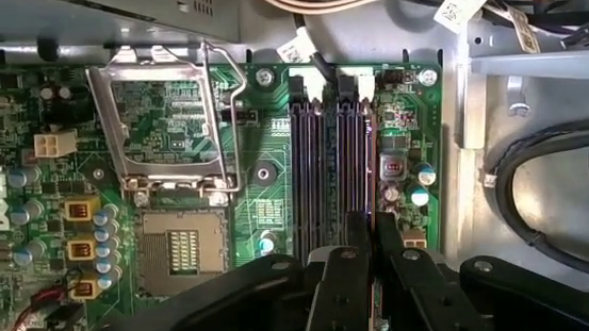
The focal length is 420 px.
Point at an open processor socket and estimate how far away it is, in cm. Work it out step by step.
Pixel: (181, 249)
Edge pixels: (137, 253), (226, 253)
Span in pixels = 226 - 137 = 89 px
Real span ~ 4.1 cm
Distance = focal length * real span / span in pixels = 420 * 4.1 / 89 = 19.3 cm
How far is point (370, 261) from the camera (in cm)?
12.0
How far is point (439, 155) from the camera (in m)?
0.192
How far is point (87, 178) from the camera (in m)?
0.190
